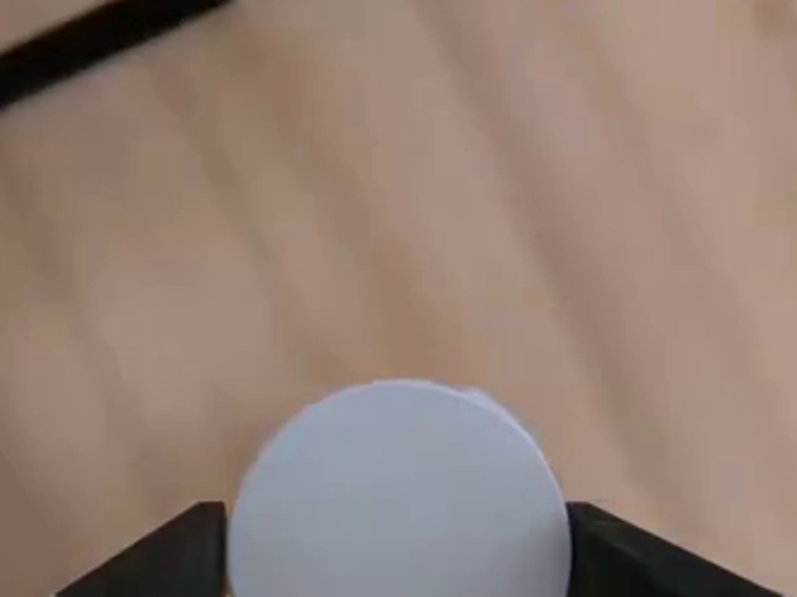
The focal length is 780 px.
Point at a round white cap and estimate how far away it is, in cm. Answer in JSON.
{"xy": [402, 550], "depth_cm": 9.9}
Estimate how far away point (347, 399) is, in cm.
10.0
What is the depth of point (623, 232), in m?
0.167
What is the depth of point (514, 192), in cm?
16.7
